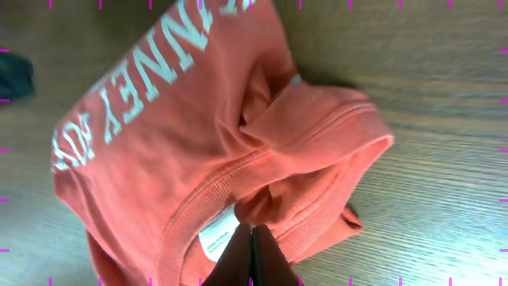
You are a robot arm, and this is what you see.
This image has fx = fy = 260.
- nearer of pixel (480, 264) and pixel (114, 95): pixel (480, 264)
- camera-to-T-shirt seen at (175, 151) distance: 168mm
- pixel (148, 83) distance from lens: 193mm
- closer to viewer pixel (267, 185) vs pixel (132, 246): pixel (267, 185)
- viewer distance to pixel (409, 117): 146mm
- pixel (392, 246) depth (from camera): 157mm
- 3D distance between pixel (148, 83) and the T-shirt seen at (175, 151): 63mm
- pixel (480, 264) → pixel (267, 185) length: 124mm
